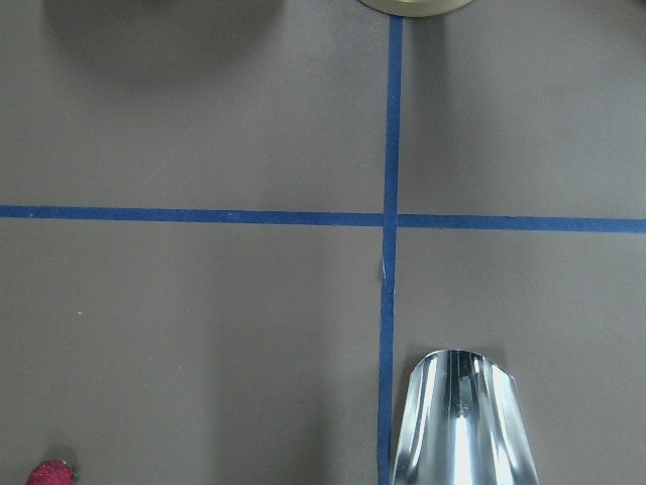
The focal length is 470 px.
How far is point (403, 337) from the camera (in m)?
0.347
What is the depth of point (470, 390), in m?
0.326
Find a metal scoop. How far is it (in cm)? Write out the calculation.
Location: (462, 437)
Edges: (403, 417), (521, 417)
Apparent size = 521 − 403 = 118 px
Real size ≈ 8.0 cm
Depth = focal length × real size ÷ apparent size = 470 × 8.0 ÷ 118 = 31.9 cm
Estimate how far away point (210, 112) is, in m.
0.369
